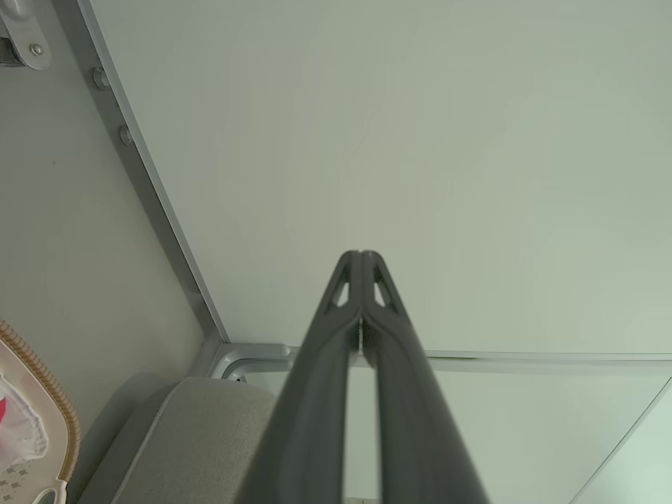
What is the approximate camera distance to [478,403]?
2.921 ft

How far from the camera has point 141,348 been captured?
0.70 metres

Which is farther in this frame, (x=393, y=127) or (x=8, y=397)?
(x=393, y=127)

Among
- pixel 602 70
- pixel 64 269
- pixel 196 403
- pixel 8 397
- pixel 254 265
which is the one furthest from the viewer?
pixel 254 265

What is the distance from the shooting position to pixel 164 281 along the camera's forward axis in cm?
77.4

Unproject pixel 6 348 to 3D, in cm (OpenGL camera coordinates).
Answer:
(-31.7, -9.3, -33.6)

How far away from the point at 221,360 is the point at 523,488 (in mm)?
1049

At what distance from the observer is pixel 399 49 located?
46.8cm

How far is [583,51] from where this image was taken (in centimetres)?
42.3

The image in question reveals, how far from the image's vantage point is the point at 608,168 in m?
0.51

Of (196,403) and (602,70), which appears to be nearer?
(602,70)

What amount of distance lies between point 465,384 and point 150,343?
28.53 inches

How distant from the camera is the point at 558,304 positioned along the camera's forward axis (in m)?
0.68

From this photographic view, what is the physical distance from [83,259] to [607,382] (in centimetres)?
110.5

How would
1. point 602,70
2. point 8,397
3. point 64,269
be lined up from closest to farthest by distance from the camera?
1. point 8,397
2. point 602,70
3. point 64,269

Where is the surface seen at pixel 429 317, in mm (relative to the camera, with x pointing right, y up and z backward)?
(207, -145, -767)

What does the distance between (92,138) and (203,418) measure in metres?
0.52

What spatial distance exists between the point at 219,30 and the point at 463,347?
781 mm

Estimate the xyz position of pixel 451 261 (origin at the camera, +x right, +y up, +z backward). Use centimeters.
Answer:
(22.4, -1.7, -66.6)

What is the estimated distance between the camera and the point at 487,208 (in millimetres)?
586

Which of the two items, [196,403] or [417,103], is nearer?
[417,103]

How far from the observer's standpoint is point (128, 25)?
0.50 m

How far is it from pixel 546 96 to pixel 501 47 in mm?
95
